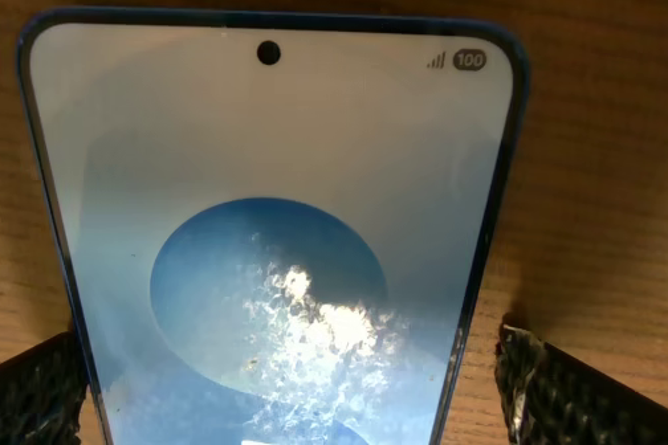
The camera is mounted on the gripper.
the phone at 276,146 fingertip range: 5.2 cm
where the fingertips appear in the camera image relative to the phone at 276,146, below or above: below
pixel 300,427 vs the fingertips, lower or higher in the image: lower
